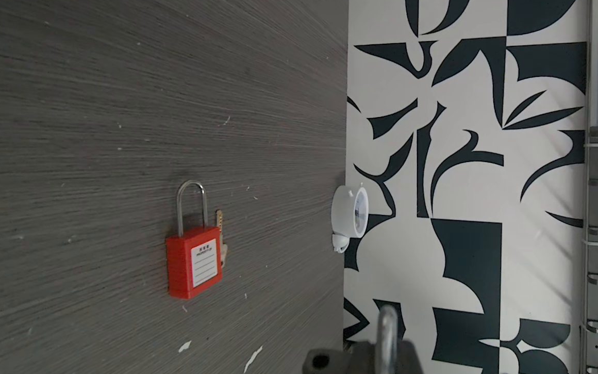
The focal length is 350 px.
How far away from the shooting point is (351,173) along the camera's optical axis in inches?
28.38

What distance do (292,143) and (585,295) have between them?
0.543m

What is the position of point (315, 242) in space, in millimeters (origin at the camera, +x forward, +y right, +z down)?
(553, 31, 79)

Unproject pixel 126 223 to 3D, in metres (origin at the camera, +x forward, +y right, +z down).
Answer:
(0.278, -0.115, 0.022)

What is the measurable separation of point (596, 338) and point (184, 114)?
0.681 metres

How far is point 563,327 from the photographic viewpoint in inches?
21.34

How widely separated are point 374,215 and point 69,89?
0.557m

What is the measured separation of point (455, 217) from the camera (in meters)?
0.622

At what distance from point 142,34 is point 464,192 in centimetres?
55.4

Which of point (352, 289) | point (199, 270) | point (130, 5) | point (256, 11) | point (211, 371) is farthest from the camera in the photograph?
point (352, 289)

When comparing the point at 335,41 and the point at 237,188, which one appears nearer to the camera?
the point at 237,188

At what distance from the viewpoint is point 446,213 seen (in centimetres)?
63.0

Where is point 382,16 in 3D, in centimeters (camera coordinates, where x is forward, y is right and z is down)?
(66.5, 17.1, -32.4)

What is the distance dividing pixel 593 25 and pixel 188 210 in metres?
0.658

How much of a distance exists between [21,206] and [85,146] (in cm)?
4.5

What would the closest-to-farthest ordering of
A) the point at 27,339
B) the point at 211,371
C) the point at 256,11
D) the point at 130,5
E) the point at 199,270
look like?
the point at 27,339 → the point at 130,5 → the point at 199,270 → the point at 211,371 → the point at 256,11

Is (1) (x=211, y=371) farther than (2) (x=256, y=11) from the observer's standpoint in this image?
No

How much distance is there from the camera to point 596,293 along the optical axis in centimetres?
49.1

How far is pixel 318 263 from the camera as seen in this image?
0.566 m

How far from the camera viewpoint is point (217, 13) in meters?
0.341

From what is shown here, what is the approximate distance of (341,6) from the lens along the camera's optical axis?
0.605 metres

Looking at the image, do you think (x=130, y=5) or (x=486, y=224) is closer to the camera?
(x=130, y=5)

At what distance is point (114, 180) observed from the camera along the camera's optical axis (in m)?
0.268
